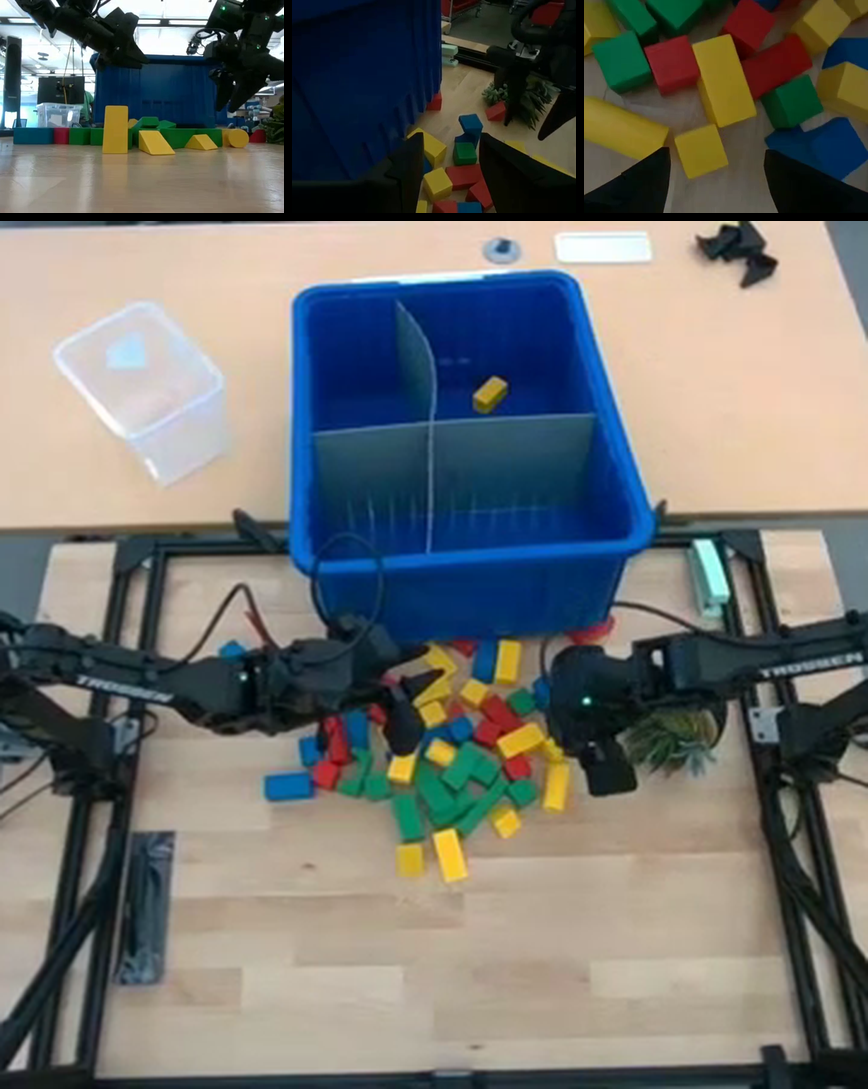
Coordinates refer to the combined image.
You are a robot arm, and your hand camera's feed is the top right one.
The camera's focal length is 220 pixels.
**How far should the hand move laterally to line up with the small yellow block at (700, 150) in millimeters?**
9 mm to the left, approximately.

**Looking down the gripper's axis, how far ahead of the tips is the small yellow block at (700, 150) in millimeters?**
That'd be 32 mm.

